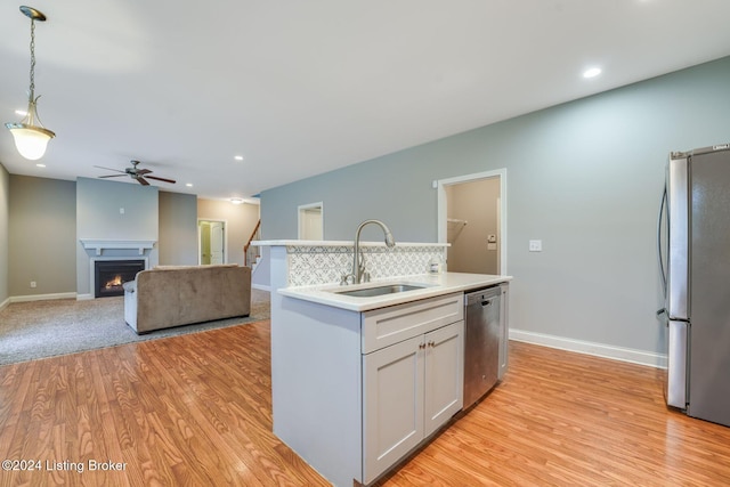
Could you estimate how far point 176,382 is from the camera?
8.13 feet

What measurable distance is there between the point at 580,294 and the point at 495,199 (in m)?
2.23

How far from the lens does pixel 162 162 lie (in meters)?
5.35

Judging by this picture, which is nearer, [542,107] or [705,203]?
[705,203]

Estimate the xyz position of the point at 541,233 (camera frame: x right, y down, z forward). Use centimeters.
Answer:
(199, -12, 337)

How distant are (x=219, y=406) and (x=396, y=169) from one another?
156 inches

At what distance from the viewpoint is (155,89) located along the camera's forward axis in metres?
2.87

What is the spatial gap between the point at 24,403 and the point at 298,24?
3315 mm

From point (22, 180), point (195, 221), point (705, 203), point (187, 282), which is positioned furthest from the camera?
point (195, 221)

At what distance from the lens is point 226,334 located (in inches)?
151

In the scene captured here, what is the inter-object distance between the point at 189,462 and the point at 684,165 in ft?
11.4

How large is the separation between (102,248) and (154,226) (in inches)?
42.3

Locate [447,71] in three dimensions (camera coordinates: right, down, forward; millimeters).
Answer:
(727, -1513, 2621)

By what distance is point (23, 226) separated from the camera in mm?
6219

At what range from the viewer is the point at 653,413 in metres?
1.99

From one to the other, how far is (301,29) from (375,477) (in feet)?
8.95

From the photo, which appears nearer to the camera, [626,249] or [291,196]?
[626,249]

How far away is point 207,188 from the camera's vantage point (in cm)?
766

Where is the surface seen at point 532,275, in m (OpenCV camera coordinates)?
(1.92, 0.37, 3.43)

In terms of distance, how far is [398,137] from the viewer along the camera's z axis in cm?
425

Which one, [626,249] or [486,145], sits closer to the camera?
[626,249]

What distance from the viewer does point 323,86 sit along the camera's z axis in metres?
2.87

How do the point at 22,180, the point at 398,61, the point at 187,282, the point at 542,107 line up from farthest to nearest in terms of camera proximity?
the point at 22,180, the point at 187,282, the point at 542,107, the point at 398,61
